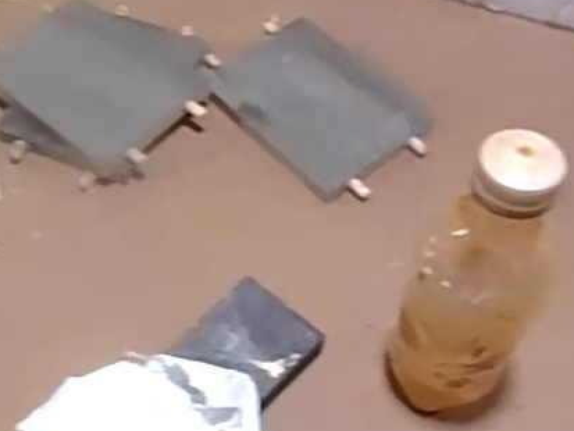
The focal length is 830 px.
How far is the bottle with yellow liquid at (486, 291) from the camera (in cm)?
46.1
